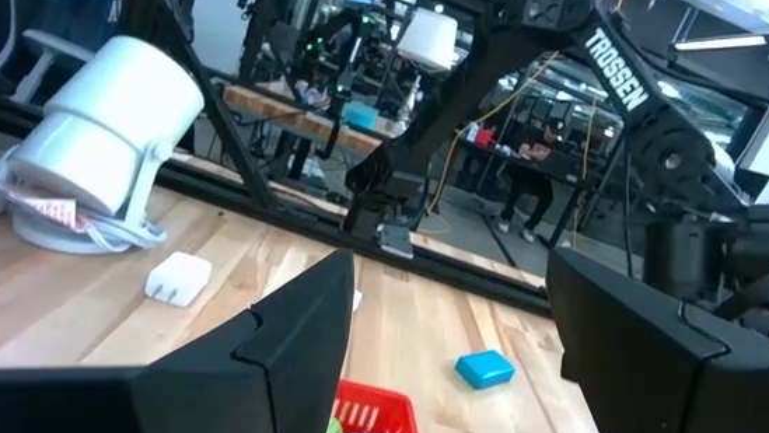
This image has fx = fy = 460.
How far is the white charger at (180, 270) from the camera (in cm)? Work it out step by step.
True span ~ 4.9 cm
Endpoints: (170, 302), (186, 253)
Apparent span = sqrt((186 - 170)**2 + (302 - 253)**2) = 52 px
Depth = focal length * true span / apparent span = 460 * 4.9 / 52 = 43.3 cm
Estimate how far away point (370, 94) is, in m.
2.09
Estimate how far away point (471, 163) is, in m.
4.44
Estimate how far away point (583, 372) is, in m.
0.09
